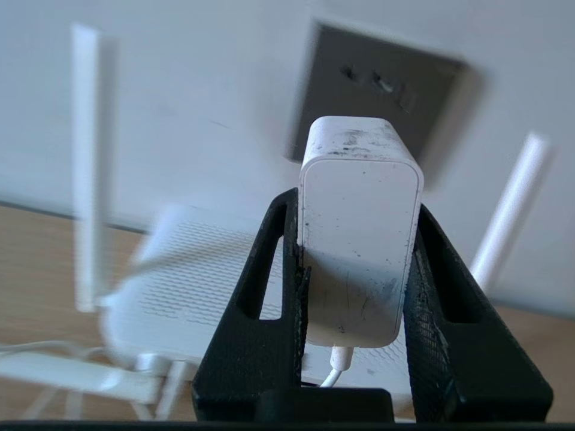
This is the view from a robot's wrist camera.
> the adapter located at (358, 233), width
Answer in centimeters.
It's about 2.9 centimeters across.
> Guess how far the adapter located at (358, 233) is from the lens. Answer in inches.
3.8 inches.
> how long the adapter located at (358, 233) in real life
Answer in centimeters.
I'd put the adapter located at (358, 233) at 6.8 centimeters.
